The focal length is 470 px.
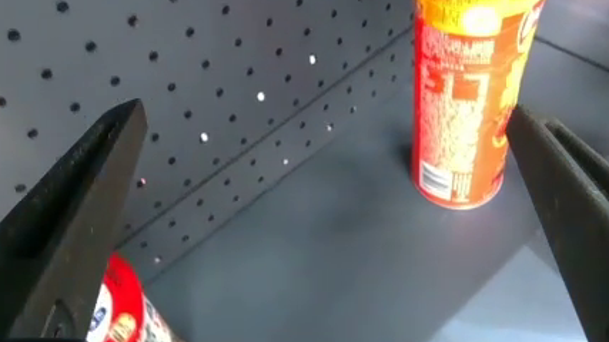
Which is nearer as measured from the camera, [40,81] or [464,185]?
[40,81]

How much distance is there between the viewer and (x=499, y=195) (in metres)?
0.349

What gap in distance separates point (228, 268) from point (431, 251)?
146 mm

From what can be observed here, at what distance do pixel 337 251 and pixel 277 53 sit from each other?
0.149 meters

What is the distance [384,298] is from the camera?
1.040 feet

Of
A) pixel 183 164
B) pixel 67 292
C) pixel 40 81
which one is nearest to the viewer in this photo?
pixel 67 292

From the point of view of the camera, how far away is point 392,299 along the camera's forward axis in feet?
1.034

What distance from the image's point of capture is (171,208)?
0.330 m

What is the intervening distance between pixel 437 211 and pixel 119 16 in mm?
250

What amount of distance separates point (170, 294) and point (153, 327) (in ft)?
0.324

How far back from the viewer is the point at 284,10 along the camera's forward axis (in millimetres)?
306

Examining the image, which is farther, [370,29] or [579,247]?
[370,29]

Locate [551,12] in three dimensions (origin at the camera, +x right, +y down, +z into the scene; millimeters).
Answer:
(247, -159, 465)

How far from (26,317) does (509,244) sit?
1.040 feet

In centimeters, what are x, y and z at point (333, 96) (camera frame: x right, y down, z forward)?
(2.4, -6.2, 38.9)

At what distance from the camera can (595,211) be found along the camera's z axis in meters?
0.089

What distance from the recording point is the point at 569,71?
1.374 ft

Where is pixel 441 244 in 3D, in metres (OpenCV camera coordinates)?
(0.096, 0.051, 0.333)

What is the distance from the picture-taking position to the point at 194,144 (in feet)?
1.052

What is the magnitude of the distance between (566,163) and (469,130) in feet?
0.628

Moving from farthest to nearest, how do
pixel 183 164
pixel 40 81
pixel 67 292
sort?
pixel 183 164, pixel 40 81, pixel 67 292

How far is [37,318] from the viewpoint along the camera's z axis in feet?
0.235
